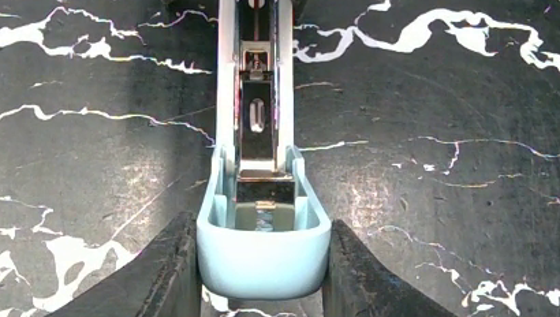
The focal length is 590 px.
Operator: Checking: how far is pixel <82, 131> from my camera right now?
Robot: ~233 mm
Operator: What's the depth to pixel <196, 238>?
Robot: ~128 mm
Operator: how far away is pixel <534, 256> from the camera in this shot
Robot: ~236 mm
Operator: dist pixel <428, 167> to pixel <71, 48>?
Robot: ~157 mm
Operator: If I'm looking through this camera, how far away is pixel <71, 48>?
Robot: ~246 mm
